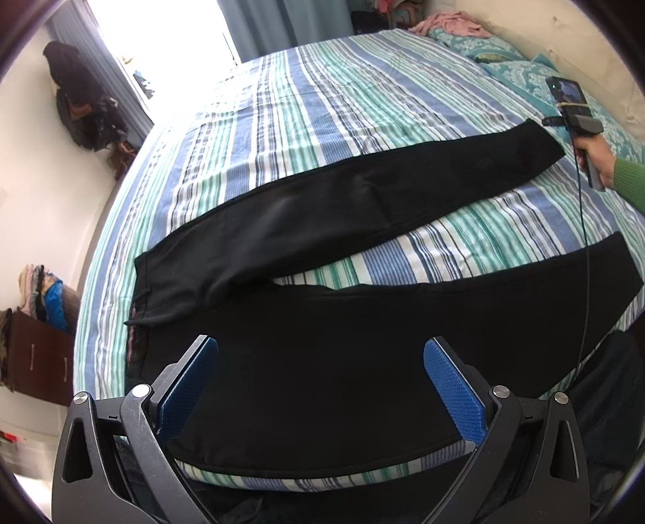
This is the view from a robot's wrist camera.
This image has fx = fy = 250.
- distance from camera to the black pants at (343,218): 35.0 cm
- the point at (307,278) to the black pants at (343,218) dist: 10.3 cm
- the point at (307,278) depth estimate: 31.6 cm
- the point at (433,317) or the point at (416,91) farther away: the point at (416,91)
